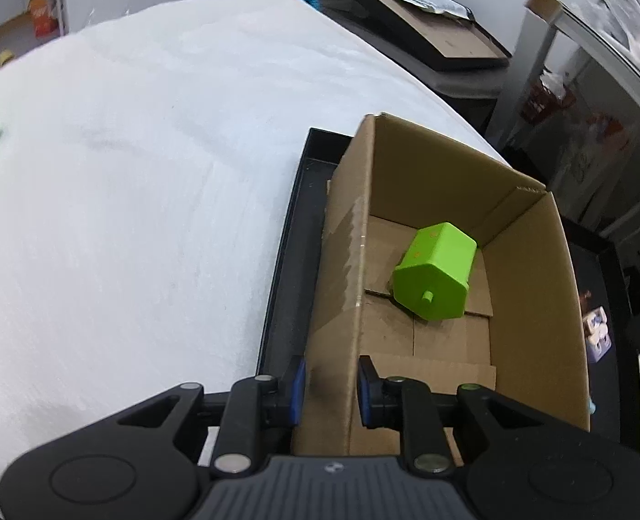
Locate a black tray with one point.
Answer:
(286, 270)

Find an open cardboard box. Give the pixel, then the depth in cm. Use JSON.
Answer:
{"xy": [538, 289], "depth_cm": 19.4}

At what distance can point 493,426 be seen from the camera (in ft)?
0.214

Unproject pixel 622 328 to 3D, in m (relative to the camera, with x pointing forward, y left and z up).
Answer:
(0.274, -0.355, -0.073)

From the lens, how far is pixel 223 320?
204mm

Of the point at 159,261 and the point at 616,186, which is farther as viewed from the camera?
the point at 616,186

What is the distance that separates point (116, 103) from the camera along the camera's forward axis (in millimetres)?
280

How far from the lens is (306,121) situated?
312 mm

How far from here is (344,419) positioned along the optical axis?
0.344 feet

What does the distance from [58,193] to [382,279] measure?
0.895 ft

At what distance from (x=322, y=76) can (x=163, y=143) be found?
207 millimetres

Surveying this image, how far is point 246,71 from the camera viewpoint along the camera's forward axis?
0.340 m

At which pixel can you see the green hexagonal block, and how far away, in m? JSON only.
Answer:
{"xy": [435, 277], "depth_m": 0.198}

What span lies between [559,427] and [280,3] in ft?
2.138

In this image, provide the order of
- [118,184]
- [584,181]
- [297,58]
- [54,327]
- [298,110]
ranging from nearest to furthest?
[54,327] < [118,184] < [298,110] < [297,58] < [584,181]

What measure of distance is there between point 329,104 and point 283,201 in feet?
0.489

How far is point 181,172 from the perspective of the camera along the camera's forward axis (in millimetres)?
252

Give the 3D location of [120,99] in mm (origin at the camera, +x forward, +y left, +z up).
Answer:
(283, 210, 172)

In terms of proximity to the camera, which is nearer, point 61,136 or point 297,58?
point 61,136

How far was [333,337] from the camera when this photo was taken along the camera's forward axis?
14.2cm
